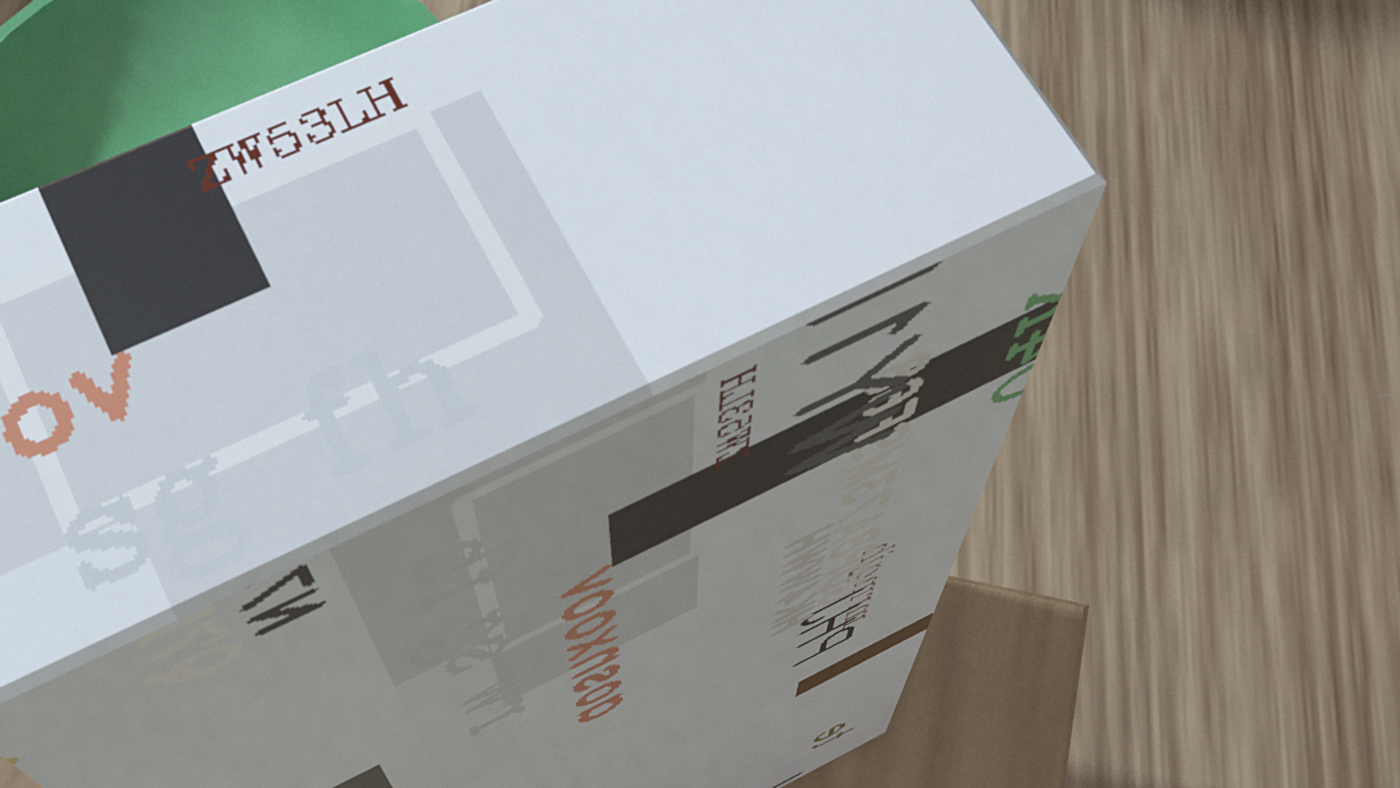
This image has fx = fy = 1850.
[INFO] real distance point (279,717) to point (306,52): 315 mm
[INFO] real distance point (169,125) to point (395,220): 324 mm
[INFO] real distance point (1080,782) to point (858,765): 103 mm
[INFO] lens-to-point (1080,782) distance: 388 mm
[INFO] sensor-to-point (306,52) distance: 449 mm
